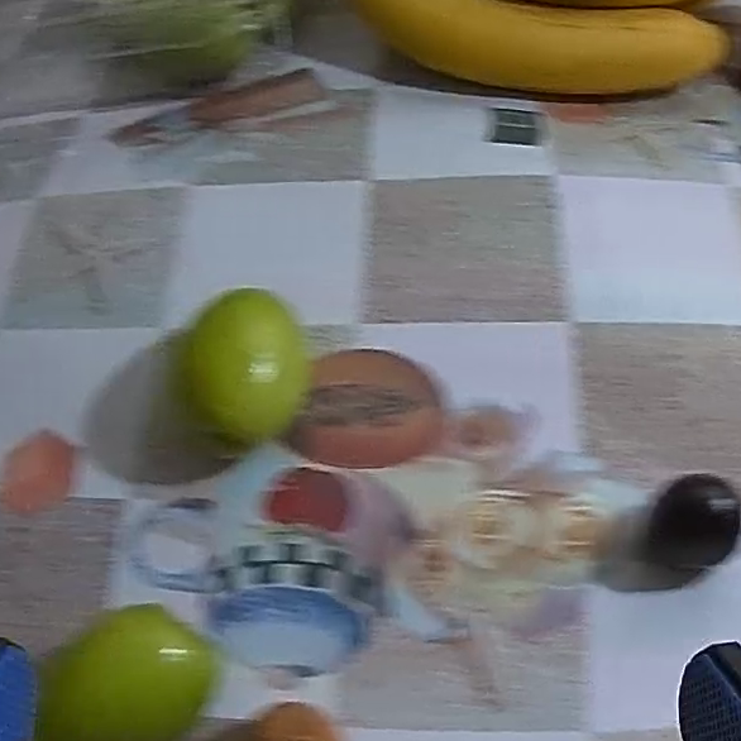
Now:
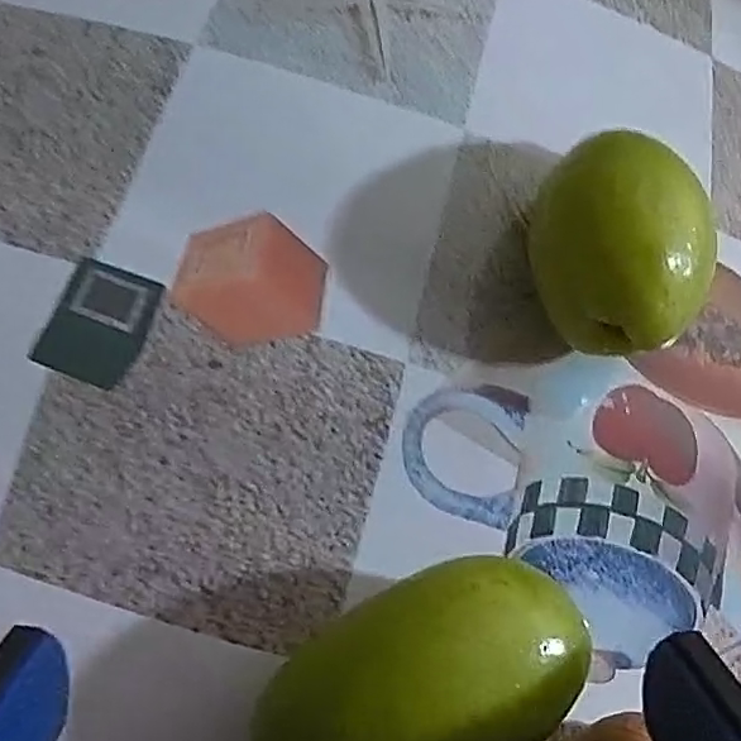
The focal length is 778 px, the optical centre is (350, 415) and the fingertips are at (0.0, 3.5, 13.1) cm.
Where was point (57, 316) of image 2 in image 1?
out of view
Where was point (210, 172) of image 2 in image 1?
[10, 411]
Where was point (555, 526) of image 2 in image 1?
[237, 582]
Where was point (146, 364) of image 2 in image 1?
out of view
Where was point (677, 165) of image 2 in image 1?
[258, 300]
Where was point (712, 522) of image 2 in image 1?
[373, 552]
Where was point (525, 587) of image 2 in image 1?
[141, 616]
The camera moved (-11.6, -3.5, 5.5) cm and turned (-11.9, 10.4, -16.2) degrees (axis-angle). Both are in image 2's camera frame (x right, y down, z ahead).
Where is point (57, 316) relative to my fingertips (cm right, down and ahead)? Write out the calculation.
Same point in image 1: out of view, so can't triangulate
Estimated depth ≈ 14.7 cm
Right of the camera ≈ -5.9 cm
Down from the camera ≈ -2.0 cm
From the fingertips = (right, down, depth) − fingertips = (-5.9, -2.0, 14.7) − (0.0, 3.5, 13.1) = (-5.9, -5.5, 1.6) cm
Between the fingers? no
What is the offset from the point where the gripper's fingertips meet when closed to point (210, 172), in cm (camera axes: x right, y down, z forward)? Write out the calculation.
Same point in image 1: (10, 411)
Lens distortion: too large to triangulate
Estimated depth ≈ 16.0 cm
Right of the camera ≈ -3.0 cm
Down from the camera ≈ -5.2 cm
From the fingertips = (right, down, depth) − fingertips = (-3.0, -5.2, 16.0) − (0.0, 3.5, 13.1) = (-3.0, -8.7, 2.9) cm
Between the fingers? no
